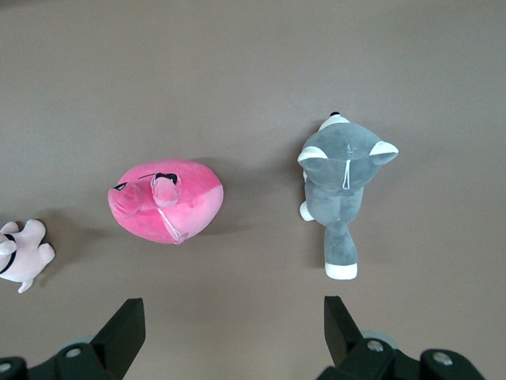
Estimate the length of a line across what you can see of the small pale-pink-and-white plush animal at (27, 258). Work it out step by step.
Actual size ≈ 14.3 cm
Edges: (27, 221), (27, 289)
Size in pixels = 289 - 221 = 68 px
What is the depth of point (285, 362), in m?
0.655
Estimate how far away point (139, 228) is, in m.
0.496
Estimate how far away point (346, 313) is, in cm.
12.9
